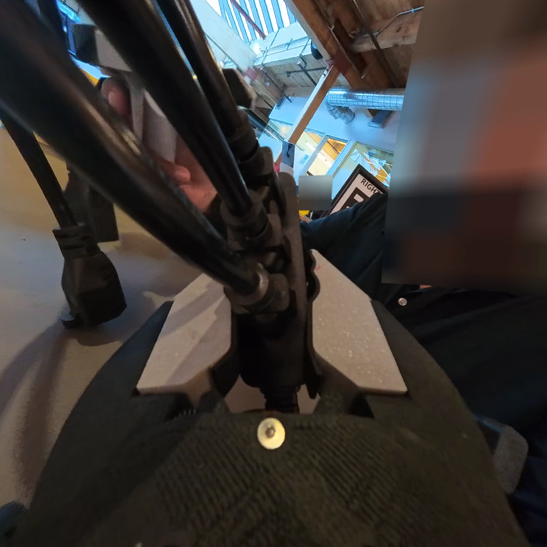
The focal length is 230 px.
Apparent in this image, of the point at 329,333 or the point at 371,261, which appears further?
the point at 371,261

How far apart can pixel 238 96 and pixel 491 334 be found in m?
0.34

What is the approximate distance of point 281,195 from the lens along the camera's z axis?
10.7 cm

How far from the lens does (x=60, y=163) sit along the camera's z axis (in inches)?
12.53

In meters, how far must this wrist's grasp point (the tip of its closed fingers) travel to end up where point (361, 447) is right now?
0.12

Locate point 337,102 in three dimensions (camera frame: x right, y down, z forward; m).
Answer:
(1.207, -3.204, 4.312)

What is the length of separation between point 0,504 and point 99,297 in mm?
96

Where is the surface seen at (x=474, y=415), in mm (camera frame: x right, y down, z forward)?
(213, 151, 244)

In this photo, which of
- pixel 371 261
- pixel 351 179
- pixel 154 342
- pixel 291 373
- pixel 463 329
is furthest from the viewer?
pixel 351 179

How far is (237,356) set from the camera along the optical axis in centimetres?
7.8

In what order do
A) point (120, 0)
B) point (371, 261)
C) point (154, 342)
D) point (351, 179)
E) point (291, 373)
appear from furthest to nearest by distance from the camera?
point (351, 179) → point (371, 261) → point (291, 373) → point (154, 342) → point (120, 0)

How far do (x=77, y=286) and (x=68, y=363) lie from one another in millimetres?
45

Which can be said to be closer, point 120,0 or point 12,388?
point 120,0

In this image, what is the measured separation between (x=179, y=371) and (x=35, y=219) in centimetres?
24.8

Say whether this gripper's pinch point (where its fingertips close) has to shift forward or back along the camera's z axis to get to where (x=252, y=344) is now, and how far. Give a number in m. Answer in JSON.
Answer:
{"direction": "back", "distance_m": 0.050}

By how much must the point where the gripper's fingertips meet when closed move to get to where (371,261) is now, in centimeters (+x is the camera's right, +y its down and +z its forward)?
(16.2, -0.6, 22.3)

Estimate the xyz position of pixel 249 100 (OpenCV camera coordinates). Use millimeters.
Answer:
(-13, -90, 120)

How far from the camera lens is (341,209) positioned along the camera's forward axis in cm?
92.1

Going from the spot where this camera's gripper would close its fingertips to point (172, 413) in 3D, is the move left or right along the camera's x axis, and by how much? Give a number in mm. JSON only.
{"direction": "left", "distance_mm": 25}

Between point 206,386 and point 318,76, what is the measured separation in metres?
6.12

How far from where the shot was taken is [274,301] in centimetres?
8.3

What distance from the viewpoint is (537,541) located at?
180mm

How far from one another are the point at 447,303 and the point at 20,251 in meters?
0.44

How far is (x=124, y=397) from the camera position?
60mm

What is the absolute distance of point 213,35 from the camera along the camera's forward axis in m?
4.93

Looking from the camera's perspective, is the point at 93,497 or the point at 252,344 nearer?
the point at 93,497

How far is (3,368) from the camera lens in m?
0.12
